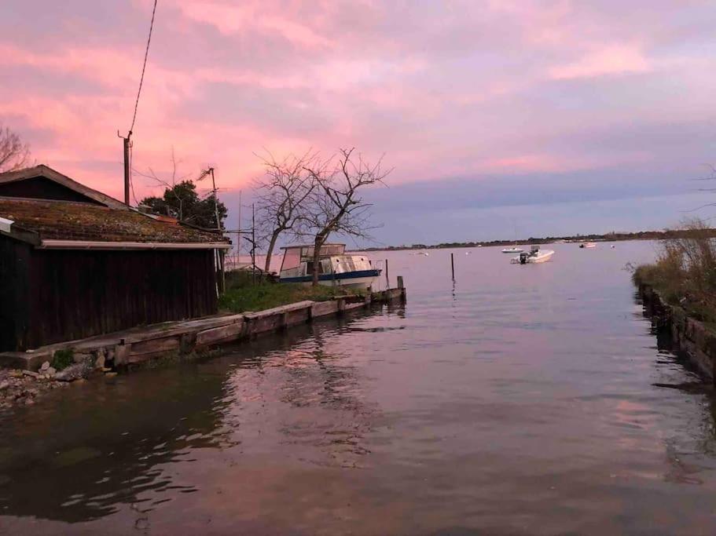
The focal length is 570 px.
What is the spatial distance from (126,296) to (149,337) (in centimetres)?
157

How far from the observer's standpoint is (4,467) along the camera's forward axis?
7219mm

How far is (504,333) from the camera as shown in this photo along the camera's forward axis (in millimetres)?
18609

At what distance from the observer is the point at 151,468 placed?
23.2 ft

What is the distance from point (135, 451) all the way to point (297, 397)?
350 cm

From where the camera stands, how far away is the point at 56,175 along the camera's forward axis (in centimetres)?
1725

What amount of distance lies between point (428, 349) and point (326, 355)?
9.45 ft

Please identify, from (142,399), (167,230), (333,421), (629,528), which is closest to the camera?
(629,528)

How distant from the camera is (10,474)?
22.9 feet

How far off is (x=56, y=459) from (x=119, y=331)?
7.06 m

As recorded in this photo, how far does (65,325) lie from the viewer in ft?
41.3

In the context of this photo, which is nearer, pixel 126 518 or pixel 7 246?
pixel 126 518

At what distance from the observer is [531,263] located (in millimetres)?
73312

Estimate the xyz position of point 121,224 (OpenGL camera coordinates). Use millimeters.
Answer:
(-6556, 1220, -15875)

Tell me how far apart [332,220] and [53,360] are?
19415mm

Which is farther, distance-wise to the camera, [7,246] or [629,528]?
[7,246]

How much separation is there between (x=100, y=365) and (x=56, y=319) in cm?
140

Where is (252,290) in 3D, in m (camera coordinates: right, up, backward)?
(-4.32, -0.94, -23.50)

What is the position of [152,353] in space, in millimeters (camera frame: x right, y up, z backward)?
(-4901, -2039, -13633)

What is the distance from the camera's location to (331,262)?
1309 inches

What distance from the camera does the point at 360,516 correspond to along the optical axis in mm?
5680

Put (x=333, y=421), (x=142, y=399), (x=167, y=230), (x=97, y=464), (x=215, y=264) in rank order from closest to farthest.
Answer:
(x=97, y=464) < (x=333, y=421) < (x=142, y=399) < (x=167, y=230) < (x=215, y=264)

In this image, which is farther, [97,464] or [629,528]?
[97,464]
